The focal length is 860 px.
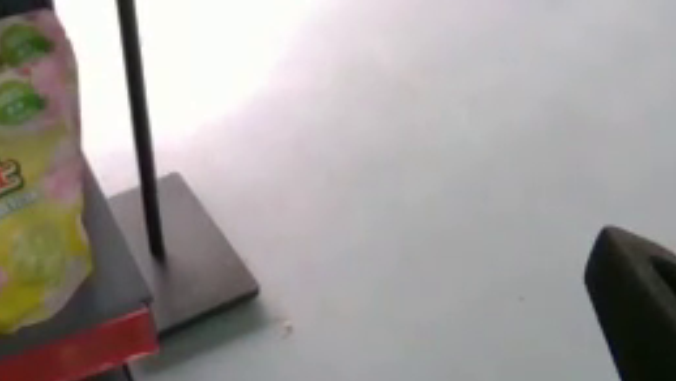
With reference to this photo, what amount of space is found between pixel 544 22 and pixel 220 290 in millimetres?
935

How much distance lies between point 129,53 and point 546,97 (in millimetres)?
904

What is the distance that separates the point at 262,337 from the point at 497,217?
46.3 centimetres

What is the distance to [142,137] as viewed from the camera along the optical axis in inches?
45.99

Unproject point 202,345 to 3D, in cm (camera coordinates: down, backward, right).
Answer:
(23.3, -125.4, -20.1)

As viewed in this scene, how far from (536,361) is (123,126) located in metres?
0.808

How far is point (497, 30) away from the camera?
183.0cm

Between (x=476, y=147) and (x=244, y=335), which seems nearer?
(x=244, y=335)

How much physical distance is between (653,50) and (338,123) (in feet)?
2.186

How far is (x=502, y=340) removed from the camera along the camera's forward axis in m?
1.332

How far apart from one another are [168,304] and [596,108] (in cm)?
89.7

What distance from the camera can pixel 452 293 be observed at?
1378 mm

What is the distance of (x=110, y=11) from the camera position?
1.727 m

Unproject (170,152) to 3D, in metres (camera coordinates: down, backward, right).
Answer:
(-0.066, -1.511, -0.295)

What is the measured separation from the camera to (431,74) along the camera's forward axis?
1.720 m

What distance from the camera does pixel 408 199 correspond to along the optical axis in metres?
1.499

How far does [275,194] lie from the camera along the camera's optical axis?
1.473 m

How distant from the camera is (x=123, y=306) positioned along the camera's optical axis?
2.300 ft

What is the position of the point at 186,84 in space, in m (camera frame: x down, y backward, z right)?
(-0.198, -1.629, -0.287)

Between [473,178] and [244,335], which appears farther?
[473,178]
